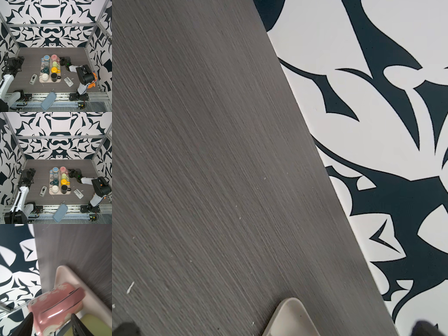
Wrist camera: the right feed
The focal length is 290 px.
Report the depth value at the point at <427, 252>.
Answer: 0.593 m
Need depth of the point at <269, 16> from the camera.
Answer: 0.485 m
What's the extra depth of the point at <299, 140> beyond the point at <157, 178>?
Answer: 0.213 m
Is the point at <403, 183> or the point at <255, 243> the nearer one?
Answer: the point at <255, 243>
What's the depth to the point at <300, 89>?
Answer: 0.525 m
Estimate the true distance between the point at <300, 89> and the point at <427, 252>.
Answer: 0.394 m
